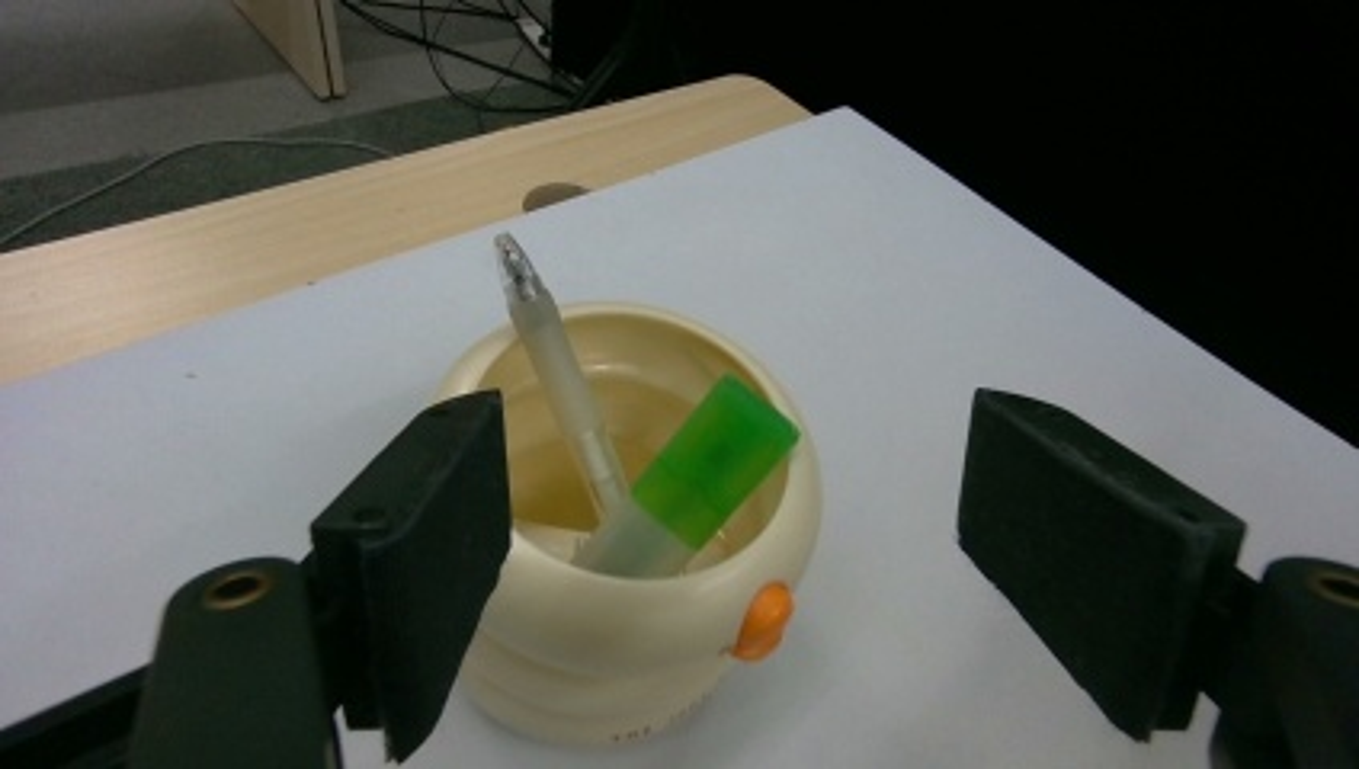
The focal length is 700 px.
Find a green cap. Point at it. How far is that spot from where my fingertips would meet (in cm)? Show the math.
Where the fingertips would meet: pixel (738, 431), depth ≈ 11.4 cm
Green cap: pixel (732, 440), depth ≈ 17.0 cm
Ahead = object depth - fingertip depth = 17.0 - 11.4 = 5.6 cm
Right of the fingertips ≈ 0.3 cm
Down from the fingertips ≈ 0.6 cm
Distance = √(ahead² + right² + down²) = √(5.6² + 0.3² + 0.6²) = 5.6 cm
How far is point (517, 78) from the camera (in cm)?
167.5
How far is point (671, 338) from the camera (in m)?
0.196
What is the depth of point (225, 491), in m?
0.238
